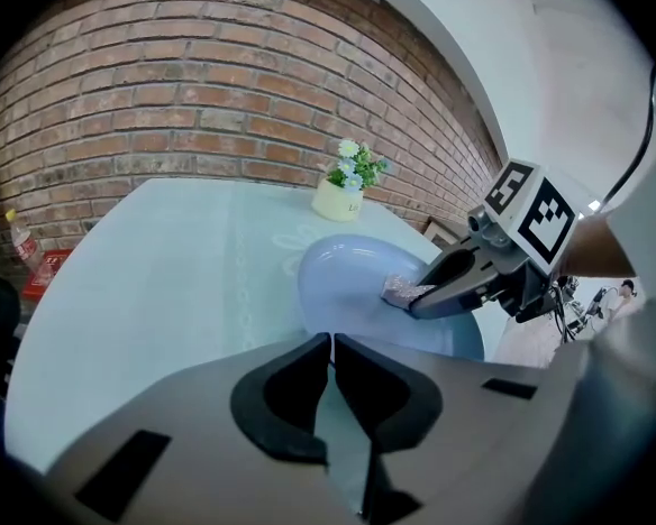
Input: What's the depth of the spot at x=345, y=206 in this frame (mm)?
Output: 358
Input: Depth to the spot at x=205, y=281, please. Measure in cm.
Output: 15.5
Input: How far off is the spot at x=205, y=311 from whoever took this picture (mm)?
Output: 132
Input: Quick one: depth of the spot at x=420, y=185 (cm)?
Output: 73.4
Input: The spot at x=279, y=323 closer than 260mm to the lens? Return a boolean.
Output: true
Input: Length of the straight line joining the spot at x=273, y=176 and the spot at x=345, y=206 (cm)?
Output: 25.6
